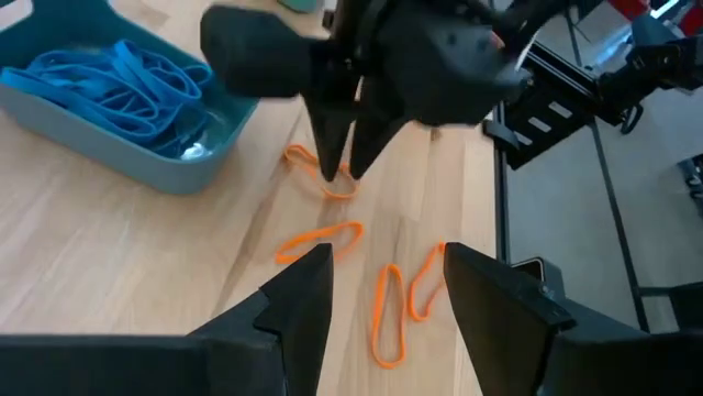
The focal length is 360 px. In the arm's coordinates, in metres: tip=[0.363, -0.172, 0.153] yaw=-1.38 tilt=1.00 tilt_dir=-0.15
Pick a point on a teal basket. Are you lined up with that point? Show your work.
Teal basket: at (67, 23)
Going straight down, the gripper lands at: (257, 347)
Offset right in the picture: about -0.169 m
Offset up in the picture: about 0.194 m
Picture right, in the arm's axes = (cos(yaw), sin(yaw)) = (cos(-1.38), sin(-1.38)) = (0.190, -0.982)
Picture up, in the arm's axes = (-sin(yaw), cos(yaw)) = (0.982, 0.190)
Move = offset right * picture right + offset up * picture up = -0.169 * (0.190, -0.982) + 0.194 * (0.982, 0.190) = (0.158, 0.203) m
Goal = tip + move = (0.363, -0.172) + (0.158, 0.203) = (0.521, 0.031) m
Distance to move = sqrt(0.158^2 + 0.203^2) = 0.257 m
Lined up (within 0.02 m)? 0.257 >= 0.02, so no
